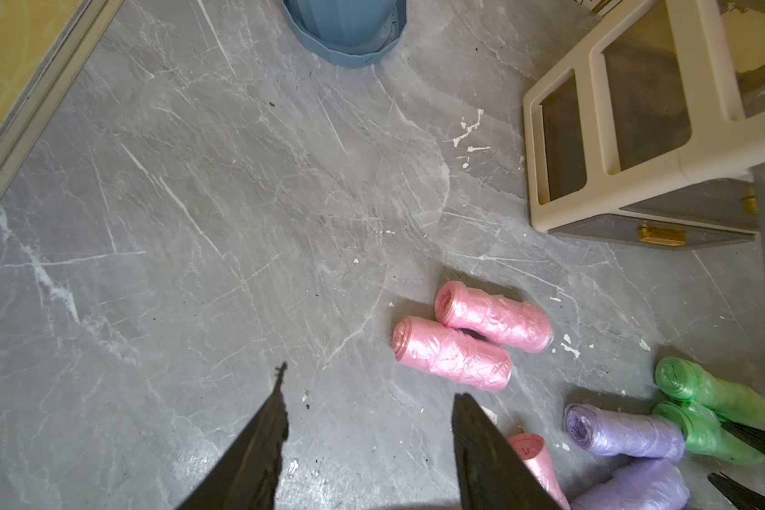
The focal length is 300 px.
In the camera's view, should the gripper head left or right to get from the lilac roll located at column 606, row 432 to the pink roll located at column 431, row 347?

left

Suppose the pink roll located at column 431, row 347 and the green roll located at column 709, row 440 switched positions. On which side of the green roll located at column 709, row 440 would the pink roll located at column 431, row 347 then be, right or left?

right

If this image is rotated 90 degrees clockwise, would the lilac roll located at column 606, row 432 end up above or below the gripper?

below

